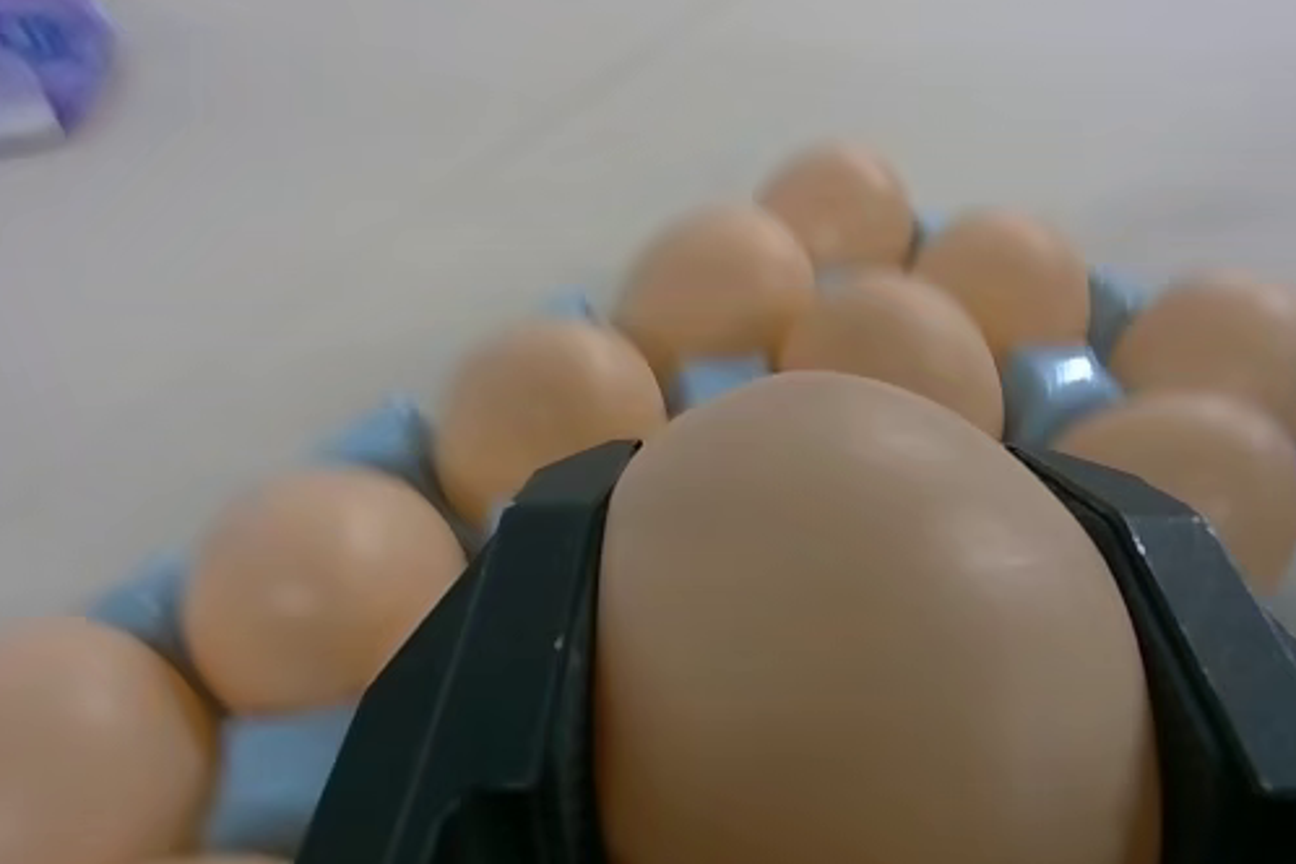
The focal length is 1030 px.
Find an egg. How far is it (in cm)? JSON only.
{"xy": [875, 748], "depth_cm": 6.2}
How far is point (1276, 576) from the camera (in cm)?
16.9
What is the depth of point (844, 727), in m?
0.06
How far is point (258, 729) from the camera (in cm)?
13.4
